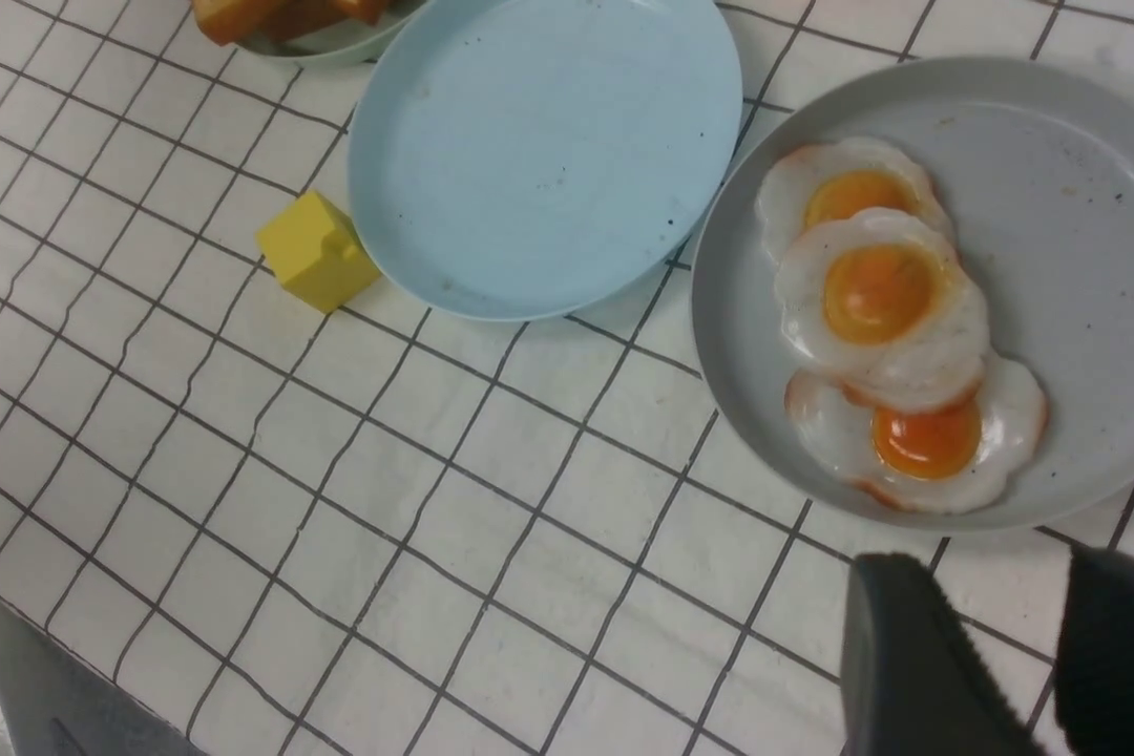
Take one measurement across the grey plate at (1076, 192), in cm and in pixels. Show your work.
Physical size ≈ 18.4 cm
Edge pixels: (964, 58), (964, 530)
Size in pixels = 530 − 58 = 472 px
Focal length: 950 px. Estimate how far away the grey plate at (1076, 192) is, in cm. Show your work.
Depth = focal length × physical size / size in pixels = 950 × 18.4 / 472 = 37.0 cm
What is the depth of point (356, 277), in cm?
44.2
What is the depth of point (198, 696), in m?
0.414
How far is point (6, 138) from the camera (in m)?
0.560
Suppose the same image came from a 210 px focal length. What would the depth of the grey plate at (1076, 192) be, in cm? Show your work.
Depth = focal length × physical size / size in pixels = 210 × 18.4 / 472 = 8.2 cm
